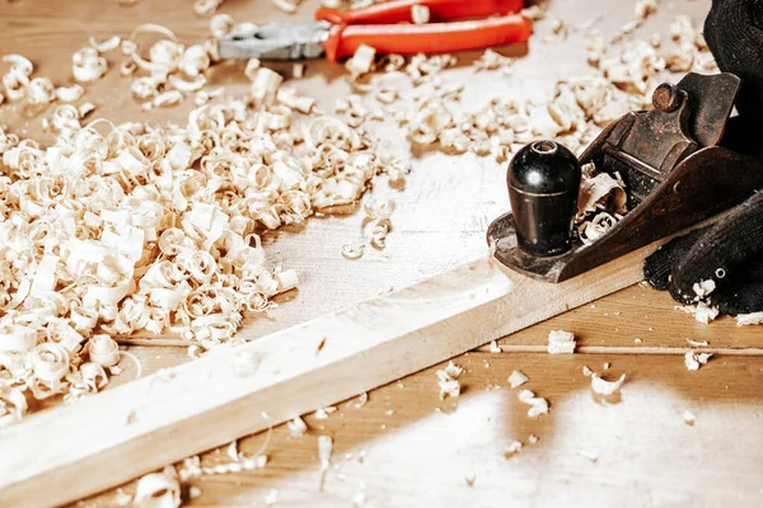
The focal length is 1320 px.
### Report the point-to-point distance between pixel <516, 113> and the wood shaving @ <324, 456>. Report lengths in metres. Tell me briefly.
Looks like 0.336 m.

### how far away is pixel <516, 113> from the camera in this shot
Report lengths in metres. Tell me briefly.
Somewhere near 0.957 m.

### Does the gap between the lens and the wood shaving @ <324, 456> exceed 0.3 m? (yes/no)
Yes.

